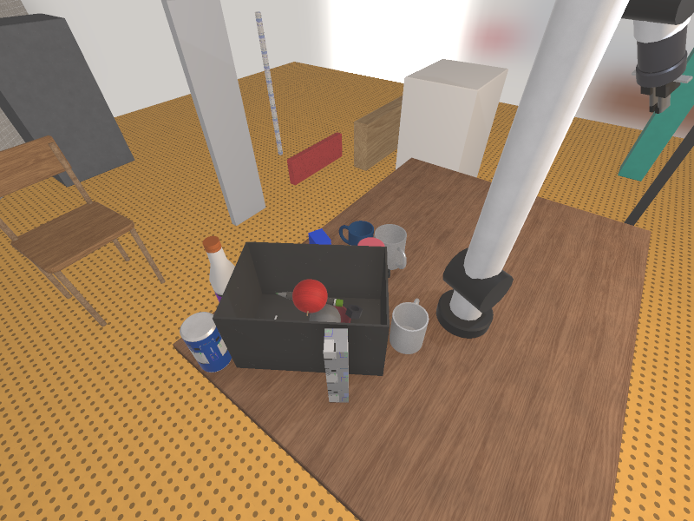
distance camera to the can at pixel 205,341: 596 mm
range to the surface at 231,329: 578 mm
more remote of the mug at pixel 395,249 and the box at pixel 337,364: the mug
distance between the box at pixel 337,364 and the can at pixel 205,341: 254 mm
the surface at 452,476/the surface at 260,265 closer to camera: the surface at 452,476
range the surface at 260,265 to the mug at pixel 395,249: 328 mm
